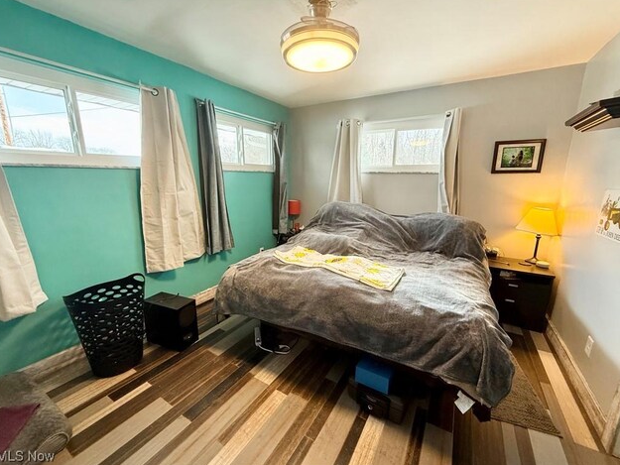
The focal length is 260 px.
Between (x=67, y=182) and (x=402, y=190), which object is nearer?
(x=67, y=182)

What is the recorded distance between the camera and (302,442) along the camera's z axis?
1.36 meters

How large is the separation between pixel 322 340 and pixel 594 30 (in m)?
2.88

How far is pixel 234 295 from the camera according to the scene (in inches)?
76.3

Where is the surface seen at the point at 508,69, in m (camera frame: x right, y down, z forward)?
(1.93, -1.58, 2.48)

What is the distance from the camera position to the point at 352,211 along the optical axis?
3.02 meters

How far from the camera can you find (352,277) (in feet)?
5.85

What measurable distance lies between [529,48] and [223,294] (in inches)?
124

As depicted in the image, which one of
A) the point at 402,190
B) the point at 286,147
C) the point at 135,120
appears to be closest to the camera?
the point at 135,120

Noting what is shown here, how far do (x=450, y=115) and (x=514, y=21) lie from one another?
1.10 m

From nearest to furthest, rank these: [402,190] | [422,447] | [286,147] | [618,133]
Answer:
[422,447]
[618,133]
[402,190]
[286,147]

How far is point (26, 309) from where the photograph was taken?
1.58 metres

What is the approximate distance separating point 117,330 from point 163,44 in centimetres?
223

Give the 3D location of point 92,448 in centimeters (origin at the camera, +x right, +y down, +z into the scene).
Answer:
(-112, 111, 132)

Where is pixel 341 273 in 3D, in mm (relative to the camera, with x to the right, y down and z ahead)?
(229, 293, 1845)

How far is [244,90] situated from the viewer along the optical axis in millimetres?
3119

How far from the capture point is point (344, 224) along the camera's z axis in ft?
9.76

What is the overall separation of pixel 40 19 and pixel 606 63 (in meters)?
3.99

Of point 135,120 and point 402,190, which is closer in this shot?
point 135,120

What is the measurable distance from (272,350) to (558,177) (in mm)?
3158

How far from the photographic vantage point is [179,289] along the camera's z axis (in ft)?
8.66

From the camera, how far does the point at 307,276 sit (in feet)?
5.92

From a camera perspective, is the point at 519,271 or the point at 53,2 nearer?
the point at 53,2
